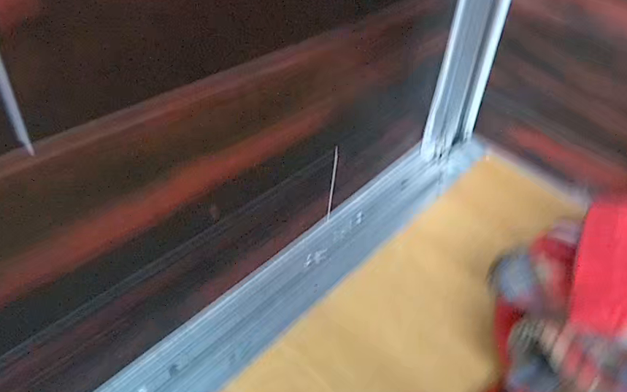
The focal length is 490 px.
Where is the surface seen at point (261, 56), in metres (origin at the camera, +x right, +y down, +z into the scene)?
(-0.031, -0.083, 0.315)

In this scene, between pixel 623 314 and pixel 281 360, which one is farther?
pixel 281 360

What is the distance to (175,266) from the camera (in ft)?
1.16

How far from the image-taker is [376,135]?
46.3cm

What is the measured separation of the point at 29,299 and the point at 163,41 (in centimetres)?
14.8

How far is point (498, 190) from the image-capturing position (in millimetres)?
485

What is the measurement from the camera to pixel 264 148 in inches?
14.16

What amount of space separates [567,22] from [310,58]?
0.25 meters

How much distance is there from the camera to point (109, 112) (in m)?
0.26

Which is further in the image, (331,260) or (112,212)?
(331,260)

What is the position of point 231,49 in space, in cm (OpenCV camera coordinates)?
(-4.7, -8.2, 29.5)

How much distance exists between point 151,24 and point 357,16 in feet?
0.53

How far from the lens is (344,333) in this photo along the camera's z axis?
363 mm

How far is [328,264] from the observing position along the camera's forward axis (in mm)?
419

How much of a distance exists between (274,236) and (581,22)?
1.064 ft

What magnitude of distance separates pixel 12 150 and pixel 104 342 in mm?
149

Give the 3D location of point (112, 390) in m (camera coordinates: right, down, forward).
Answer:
(-0.132, 0.122, 0.353)

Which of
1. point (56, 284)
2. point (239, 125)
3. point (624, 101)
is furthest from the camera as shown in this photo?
point (624, 101)

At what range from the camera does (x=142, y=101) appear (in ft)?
0.89

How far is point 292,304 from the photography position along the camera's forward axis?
0.39m

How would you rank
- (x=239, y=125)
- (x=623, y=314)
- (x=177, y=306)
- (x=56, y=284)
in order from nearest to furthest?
(x=623, y=314) → (x=56, y=284) → (x=239, y=125) → (x=177, y=306)

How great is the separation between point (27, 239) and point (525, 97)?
43.6cm

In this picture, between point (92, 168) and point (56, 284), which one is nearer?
point (92, 168)
